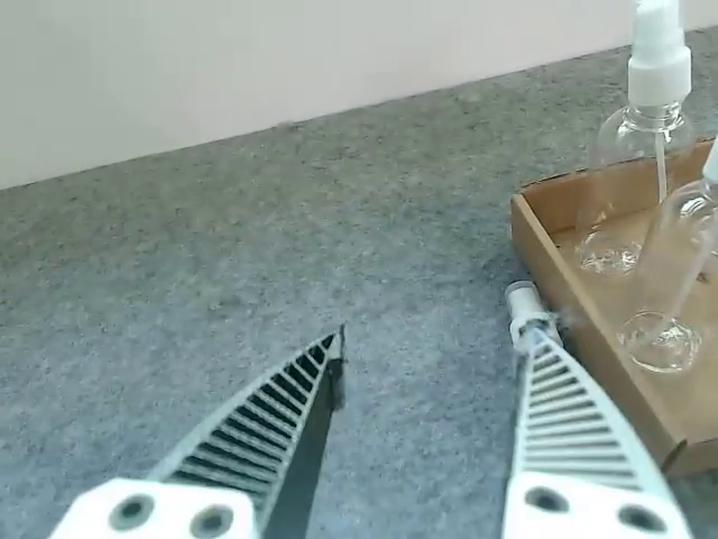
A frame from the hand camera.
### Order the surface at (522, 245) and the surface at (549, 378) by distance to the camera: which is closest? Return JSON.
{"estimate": "surface at (549, 378)"}

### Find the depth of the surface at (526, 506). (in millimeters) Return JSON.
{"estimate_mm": 72}

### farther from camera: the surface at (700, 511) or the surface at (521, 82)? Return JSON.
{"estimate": "surface at (521, 82)"}

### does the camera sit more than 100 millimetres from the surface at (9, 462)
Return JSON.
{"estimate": true}

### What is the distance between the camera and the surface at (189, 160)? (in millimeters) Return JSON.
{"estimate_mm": 440}

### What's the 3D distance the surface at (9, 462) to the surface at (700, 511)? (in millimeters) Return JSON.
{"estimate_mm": 336}

